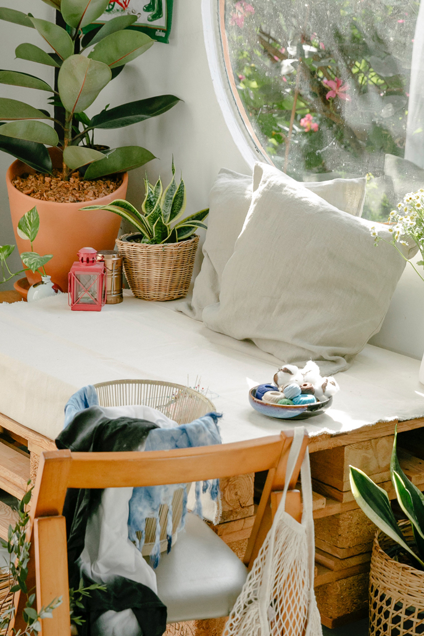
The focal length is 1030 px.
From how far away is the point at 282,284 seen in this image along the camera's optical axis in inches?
113

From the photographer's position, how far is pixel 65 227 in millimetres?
3510

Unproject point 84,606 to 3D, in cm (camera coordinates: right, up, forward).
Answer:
(-22, -49, 180)

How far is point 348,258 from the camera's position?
2.81 metres

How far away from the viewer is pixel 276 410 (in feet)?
7.91

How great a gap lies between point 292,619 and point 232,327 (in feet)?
4.10

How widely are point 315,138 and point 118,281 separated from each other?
0.79m

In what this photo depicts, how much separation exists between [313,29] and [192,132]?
65 cm

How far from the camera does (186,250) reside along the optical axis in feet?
11.2

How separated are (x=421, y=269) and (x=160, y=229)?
910mm

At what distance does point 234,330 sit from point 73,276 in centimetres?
60

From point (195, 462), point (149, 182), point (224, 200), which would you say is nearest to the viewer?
point (195, 462)

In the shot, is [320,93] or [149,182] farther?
[149,182]

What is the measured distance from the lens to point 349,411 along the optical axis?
2518 mm

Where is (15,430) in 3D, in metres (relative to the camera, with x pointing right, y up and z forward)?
(-0.51, -0.29, 2.73)

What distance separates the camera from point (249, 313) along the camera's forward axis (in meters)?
2.94

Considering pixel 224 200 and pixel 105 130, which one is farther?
pixel 105 130

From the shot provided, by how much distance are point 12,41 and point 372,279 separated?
6.96ft

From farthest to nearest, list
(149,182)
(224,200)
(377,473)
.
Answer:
(149,182) → (224,200) → (377,473)

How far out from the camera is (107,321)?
3.18 m

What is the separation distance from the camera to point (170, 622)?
192 centimetres

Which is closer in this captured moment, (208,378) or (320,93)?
(208,378)

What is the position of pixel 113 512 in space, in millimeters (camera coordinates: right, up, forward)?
(-172, -340, 1842)
